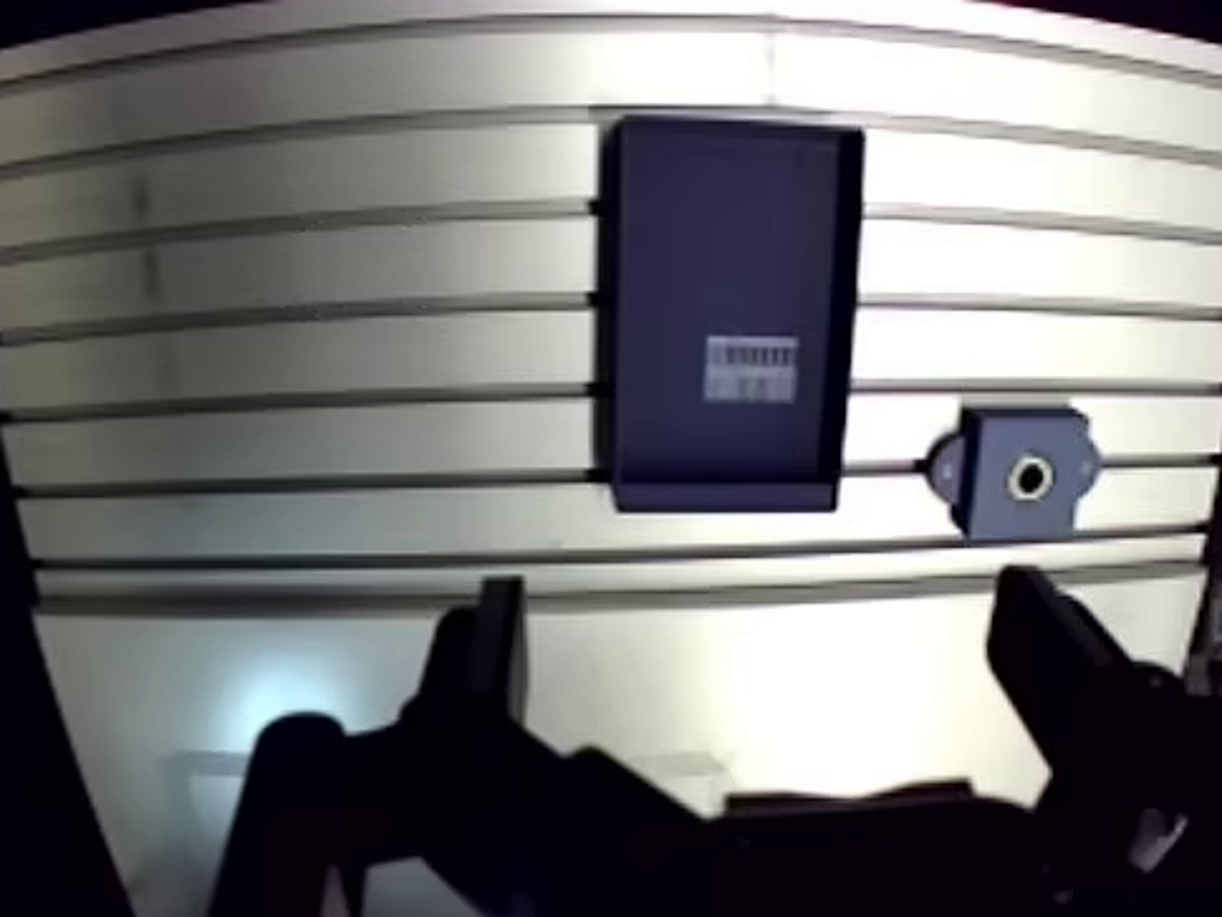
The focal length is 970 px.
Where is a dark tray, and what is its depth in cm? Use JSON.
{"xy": [728, 304], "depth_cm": 50.9}
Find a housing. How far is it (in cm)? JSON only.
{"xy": [1021, 473], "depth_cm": 54.0}
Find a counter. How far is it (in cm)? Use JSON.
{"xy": [286, 329], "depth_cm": 51.0}
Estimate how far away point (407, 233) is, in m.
0.495
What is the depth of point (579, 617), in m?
0.564
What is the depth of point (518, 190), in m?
0.489
